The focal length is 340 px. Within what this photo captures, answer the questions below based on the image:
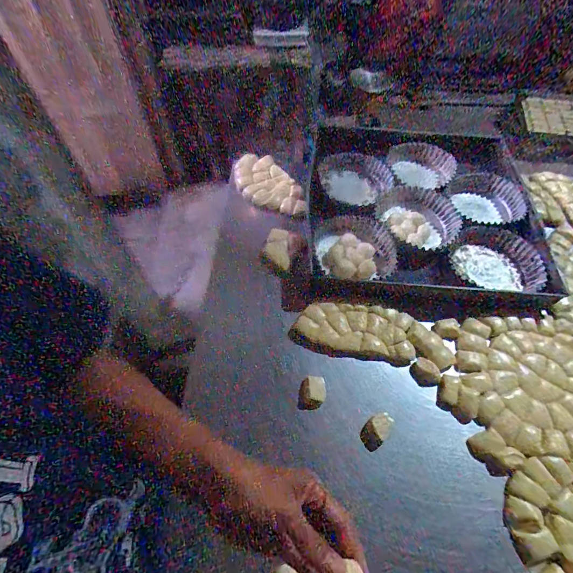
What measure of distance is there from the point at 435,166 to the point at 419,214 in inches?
6.87

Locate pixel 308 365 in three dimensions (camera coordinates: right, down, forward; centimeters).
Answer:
(3.6, 13.1, 55.6)

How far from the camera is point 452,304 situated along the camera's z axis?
24.06 inches

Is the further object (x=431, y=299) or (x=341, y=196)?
(x=341, y=196)

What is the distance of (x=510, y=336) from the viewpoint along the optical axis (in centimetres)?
58.7

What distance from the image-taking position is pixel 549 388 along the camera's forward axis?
0.540m

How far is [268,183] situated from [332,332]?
1.295 ft

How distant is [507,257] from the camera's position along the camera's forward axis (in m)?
0.681

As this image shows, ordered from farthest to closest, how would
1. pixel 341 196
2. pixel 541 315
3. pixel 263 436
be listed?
pixel 341 196 > pixel 541 315 > pixel 263 436

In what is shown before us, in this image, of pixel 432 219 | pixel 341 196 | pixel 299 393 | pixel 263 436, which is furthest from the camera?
pixel 341 196

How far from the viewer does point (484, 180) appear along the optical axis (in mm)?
786

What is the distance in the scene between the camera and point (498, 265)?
2.227 ft

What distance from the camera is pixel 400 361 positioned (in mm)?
572

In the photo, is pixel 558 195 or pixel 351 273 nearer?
pixel 351 273

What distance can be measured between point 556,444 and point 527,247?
1.206ft

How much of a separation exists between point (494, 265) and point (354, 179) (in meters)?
0.373

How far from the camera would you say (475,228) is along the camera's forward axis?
70.2 cm

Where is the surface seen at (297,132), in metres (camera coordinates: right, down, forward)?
(0.023, -0.341, 0.747)

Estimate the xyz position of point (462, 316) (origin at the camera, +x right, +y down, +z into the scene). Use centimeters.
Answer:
(31.5, 5.3, 60.2)

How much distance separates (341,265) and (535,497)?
0.446 m

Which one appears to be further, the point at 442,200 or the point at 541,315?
the point at 442,200

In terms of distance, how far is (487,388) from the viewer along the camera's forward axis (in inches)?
21.26

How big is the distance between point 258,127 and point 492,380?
2.081 feet
